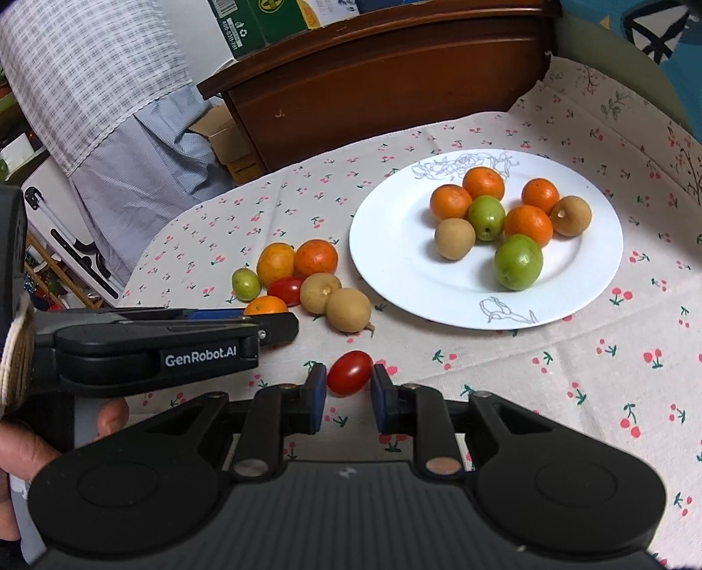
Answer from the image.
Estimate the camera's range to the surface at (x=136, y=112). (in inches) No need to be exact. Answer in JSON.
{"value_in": 19}
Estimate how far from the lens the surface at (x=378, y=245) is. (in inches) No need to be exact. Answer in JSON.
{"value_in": 9}
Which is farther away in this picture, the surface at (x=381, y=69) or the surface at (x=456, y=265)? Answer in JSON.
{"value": "surface at (x=381, y=69)"}
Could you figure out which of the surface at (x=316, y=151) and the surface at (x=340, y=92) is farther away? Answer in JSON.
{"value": "surface at (x=316, y=151)"}
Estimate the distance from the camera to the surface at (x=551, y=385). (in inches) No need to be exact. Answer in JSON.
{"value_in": 5}
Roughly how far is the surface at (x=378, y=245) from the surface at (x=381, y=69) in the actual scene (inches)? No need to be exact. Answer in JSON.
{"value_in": 11}
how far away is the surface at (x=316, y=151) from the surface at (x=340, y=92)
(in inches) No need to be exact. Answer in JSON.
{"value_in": 4}
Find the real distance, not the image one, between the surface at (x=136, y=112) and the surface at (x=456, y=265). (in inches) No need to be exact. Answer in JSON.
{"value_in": 26}
